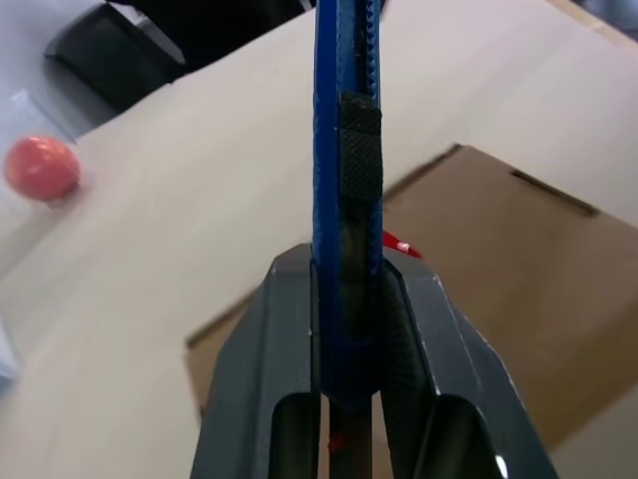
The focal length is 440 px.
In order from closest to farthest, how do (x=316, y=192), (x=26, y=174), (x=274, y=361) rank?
(x=274, y=361) → (x=316, y=192) → (x=26, y=174)

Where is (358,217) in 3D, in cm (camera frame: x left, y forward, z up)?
(-0.7, 8.2, 0.4)

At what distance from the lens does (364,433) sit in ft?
0.27

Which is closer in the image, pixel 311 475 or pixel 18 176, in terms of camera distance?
pixel 311 475

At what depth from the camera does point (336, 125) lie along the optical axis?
0.09 meters

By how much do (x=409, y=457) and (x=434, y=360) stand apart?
0.051ft

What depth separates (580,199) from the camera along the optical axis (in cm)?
22.0

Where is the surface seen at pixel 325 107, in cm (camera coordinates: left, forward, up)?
(-0.1, 8.7, 2.6)

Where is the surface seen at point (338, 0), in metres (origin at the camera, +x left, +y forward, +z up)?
(-0.004, 0.092, 0.050)

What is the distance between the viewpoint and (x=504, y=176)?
0.813 feet

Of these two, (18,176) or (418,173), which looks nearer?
(418,173)

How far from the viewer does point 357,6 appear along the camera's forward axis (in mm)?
94

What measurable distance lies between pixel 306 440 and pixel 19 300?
19.41 inches

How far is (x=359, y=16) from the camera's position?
9.4 cm

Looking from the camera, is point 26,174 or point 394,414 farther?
point 26,174

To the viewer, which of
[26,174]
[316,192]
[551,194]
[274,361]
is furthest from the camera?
[26,174]

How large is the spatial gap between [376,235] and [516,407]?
0.04 m

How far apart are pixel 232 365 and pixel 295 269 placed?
22mm

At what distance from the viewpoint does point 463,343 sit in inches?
2.59

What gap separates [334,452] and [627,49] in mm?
348

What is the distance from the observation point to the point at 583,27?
34.0cm

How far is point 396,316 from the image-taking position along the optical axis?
0.235ft

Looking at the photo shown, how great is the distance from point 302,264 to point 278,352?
23 mm
